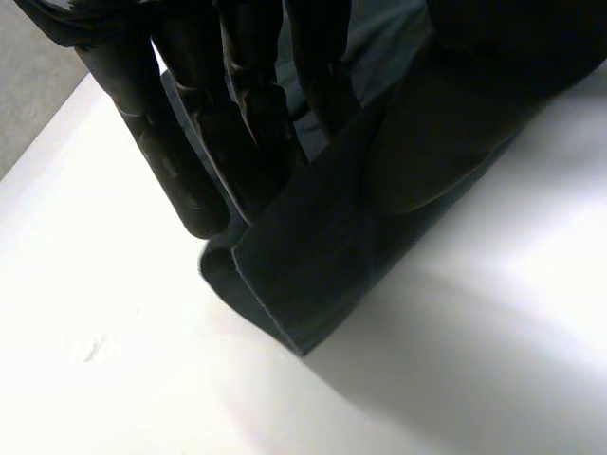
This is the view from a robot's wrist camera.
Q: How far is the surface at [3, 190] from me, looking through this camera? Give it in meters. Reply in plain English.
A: The range from the camera to the surface at [3, 190] is 0.658 m.
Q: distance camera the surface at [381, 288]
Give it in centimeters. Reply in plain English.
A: The distance from the camera to the surface at [381, 288] is 25.2 cm.
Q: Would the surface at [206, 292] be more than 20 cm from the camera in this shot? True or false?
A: true
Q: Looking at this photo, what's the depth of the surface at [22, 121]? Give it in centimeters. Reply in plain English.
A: The estimated depth of the surface at [22, 121] from the camera is 68.5 cm.
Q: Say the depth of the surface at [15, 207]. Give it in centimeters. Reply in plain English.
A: The z-distance from the camera to the surface at [15, 207] is 59.9 cm.
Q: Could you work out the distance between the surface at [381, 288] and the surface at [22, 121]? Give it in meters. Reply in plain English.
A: The distance of the surface at [381, 288] from the surface at [22, 121] is about 0.760 m.
